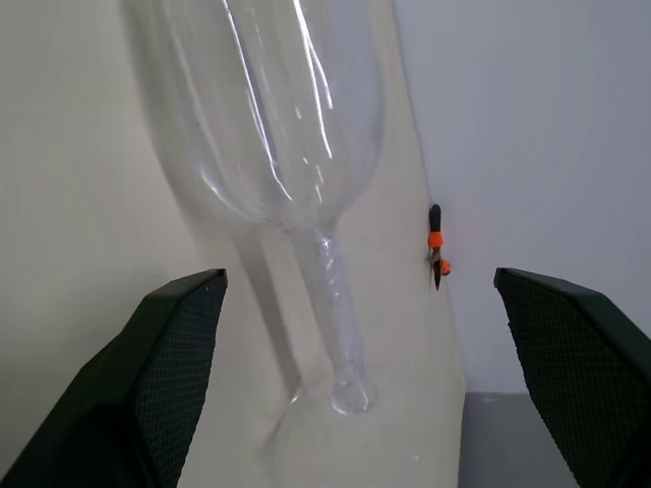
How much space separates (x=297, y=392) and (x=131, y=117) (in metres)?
0.131

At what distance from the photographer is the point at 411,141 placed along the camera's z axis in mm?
562

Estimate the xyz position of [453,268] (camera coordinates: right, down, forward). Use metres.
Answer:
(0.225, 0.041, 0.675)

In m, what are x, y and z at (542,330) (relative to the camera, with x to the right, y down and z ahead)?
(0.045, 0.018, 0.081)

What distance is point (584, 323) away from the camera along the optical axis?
0.223 feet

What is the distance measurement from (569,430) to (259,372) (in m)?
0.111

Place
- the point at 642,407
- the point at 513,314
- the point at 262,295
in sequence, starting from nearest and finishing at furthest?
1. the point at 642,407
2. the point at 513,314
3. the point at 262,295

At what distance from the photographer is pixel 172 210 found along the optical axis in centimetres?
12.1

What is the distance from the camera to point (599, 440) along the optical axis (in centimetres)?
6.5

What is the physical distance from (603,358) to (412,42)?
1.832ft

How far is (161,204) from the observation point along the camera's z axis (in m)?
0.118

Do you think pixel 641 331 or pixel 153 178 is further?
pixel 153 178

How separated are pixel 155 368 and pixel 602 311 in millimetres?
76

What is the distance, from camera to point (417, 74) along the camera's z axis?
55.4 cm

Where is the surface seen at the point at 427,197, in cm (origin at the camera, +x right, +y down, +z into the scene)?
(17.1, -7.4, 63.4)

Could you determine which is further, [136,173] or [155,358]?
[136,173]

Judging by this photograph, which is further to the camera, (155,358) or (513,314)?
(513,314)

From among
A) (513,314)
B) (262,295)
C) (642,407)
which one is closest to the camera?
(642,407)

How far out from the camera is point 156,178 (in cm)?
11.7

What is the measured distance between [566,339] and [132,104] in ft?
0.391

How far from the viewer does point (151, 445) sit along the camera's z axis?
61mm

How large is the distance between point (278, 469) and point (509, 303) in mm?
118

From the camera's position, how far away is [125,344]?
63mm
